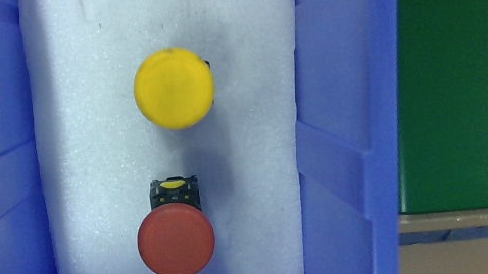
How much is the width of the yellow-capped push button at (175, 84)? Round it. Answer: about 4 cm
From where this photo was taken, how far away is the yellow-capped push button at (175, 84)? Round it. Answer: about 22 cm
